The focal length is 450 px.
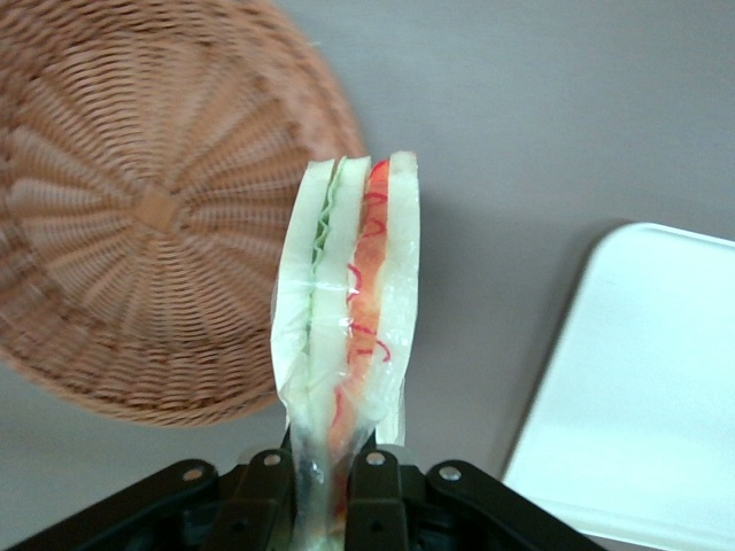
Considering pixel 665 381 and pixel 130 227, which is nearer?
pixel 130 227

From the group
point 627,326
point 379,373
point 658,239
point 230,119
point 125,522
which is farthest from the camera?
point 627,326

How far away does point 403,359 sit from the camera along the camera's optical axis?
0.14 m

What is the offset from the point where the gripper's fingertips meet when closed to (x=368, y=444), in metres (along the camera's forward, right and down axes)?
(-0.036, 0.011, -0.006)

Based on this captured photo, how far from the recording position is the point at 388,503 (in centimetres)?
9.3

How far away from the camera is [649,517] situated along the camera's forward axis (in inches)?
15.08

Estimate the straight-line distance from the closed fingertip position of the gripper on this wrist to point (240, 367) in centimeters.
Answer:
17.6

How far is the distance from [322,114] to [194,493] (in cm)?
19.5

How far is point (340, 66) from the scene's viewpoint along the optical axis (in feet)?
0.93

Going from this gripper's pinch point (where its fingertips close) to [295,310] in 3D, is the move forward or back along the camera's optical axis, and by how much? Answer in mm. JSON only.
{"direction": "back", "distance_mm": 21}

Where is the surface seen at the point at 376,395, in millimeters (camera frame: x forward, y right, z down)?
(138, 2, 35)

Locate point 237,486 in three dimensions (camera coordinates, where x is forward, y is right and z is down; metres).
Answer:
(0.111, -0.033, 0.051)

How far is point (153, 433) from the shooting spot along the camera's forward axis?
1.247 feet

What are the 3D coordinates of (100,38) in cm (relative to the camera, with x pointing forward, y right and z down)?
(27.2, -16.6, -14.9)

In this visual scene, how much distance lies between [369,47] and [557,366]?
0.27m

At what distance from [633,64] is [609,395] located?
0.779 feet

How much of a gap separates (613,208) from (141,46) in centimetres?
32.3

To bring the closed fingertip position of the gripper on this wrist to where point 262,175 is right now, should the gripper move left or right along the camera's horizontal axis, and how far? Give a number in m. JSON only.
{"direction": "left", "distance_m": 0.059}

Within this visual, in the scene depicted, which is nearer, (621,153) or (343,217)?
(343,217)

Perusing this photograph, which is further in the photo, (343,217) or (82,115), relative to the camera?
(82,115)

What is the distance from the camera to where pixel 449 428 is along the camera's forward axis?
366 millimetres

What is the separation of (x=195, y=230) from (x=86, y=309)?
0.11m

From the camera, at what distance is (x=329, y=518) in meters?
0.12

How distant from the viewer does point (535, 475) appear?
0.38 metres

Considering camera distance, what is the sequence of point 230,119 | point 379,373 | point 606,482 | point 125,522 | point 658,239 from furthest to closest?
point 606,482
point 658,239
point 230,119
point 379,373
point 125,522

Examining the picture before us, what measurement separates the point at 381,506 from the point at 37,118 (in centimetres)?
33.4

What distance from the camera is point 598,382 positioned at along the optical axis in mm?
345
